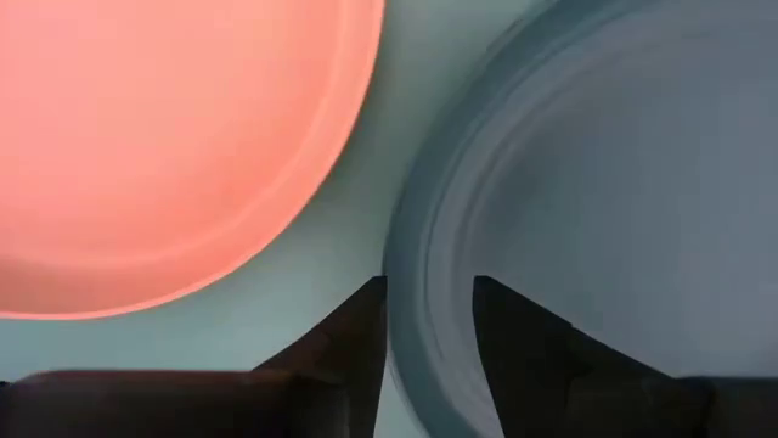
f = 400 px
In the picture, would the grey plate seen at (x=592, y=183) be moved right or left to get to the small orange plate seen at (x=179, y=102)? Left.
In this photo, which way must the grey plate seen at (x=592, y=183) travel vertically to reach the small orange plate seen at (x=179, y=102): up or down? Up.
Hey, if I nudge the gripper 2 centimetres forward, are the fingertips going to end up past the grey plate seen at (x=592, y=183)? No.
